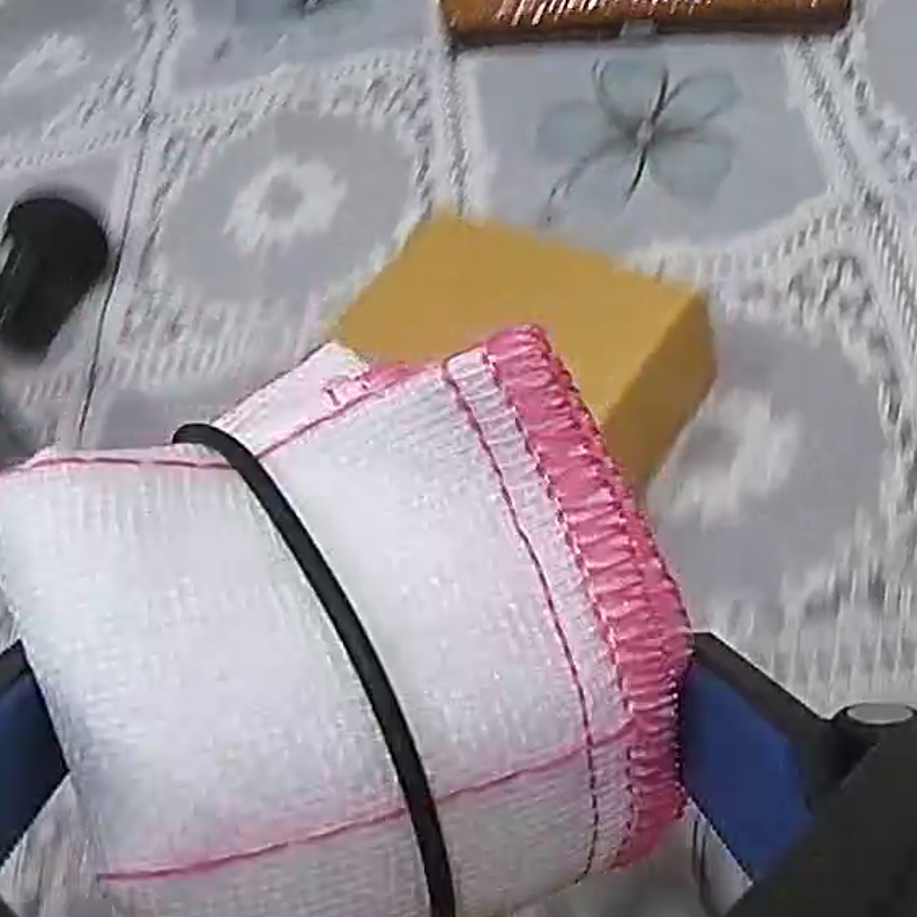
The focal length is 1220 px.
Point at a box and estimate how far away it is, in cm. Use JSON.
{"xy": [639, 347], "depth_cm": 28.4}
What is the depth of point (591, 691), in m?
0.117
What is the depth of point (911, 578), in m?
0.252
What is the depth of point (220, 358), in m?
0.368
